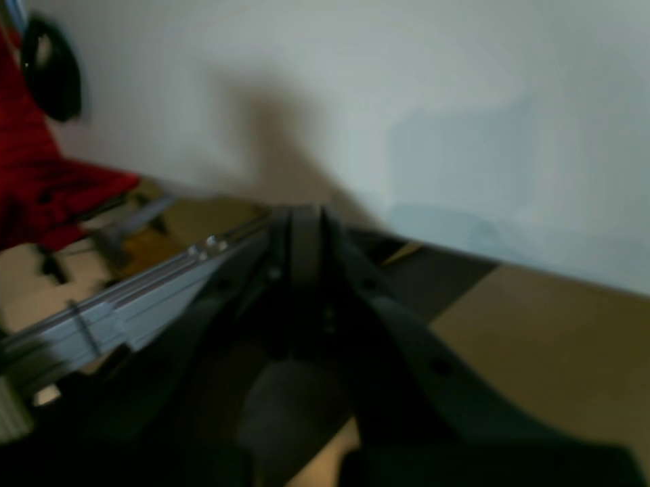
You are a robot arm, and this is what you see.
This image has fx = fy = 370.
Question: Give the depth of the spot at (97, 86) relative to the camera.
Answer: approx. 29.5 centimeters

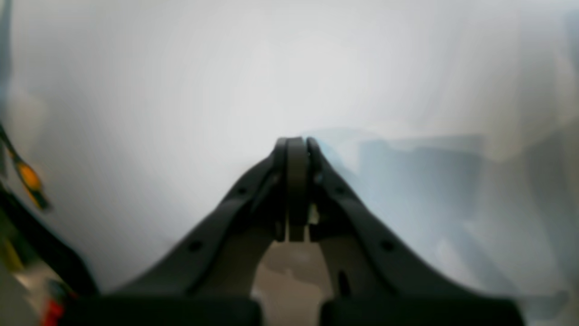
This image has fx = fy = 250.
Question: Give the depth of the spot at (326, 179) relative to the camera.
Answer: approx. 9.2 centimeters

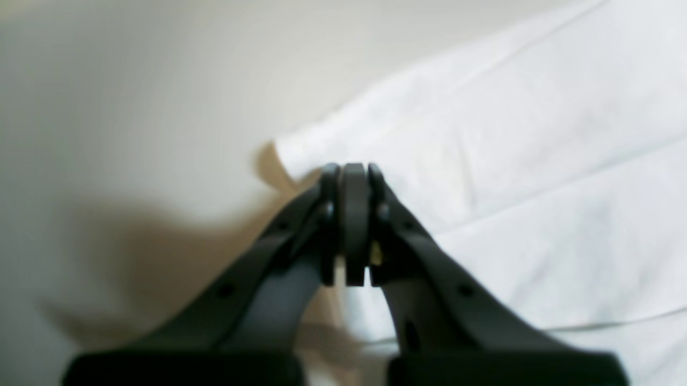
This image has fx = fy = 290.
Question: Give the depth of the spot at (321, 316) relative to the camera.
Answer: approx. 14.4 centimeters

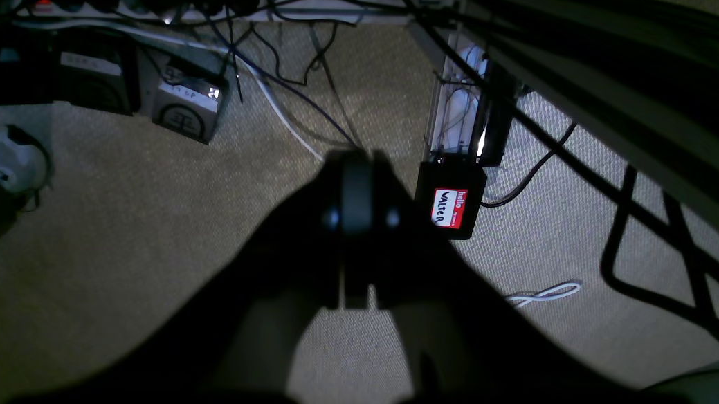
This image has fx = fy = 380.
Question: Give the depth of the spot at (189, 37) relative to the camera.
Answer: approx. 56.8 centimeters

